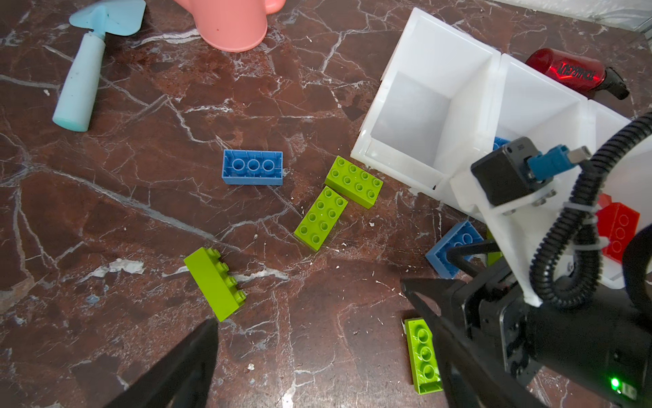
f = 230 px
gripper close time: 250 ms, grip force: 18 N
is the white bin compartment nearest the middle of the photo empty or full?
That compartment is empty.
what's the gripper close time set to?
The gripper close time is 250 ms.
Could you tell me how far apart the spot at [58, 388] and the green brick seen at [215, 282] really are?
0.156 meters
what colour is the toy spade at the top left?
pale blue
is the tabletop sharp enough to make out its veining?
Yes, the tabletop is in focus and its pale veins are clear.
